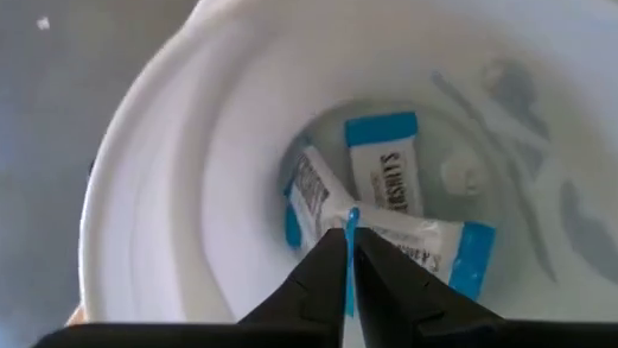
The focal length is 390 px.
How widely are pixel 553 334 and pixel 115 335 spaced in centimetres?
4.0

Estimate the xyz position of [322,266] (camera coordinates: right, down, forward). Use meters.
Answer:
(0.003, 0.019, 0.079)

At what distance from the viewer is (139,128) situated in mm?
95

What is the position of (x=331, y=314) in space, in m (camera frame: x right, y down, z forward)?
(0.004, 0.022, 0.060)

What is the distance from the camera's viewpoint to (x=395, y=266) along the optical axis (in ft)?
0.258

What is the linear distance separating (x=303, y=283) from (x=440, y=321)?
0.083 feet

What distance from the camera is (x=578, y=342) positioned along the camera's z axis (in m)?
0.034

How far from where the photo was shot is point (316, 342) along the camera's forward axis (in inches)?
1.36

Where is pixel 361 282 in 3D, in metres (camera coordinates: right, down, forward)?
(0.012, 0.026, 0.091)

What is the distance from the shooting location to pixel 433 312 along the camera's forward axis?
60 mm

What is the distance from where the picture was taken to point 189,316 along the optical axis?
12.8cm

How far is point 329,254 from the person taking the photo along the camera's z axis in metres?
0.086

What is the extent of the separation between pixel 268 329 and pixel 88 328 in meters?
0.016

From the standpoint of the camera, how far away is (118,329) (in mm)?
35

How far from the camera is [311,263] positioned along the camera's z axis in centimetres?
8.1
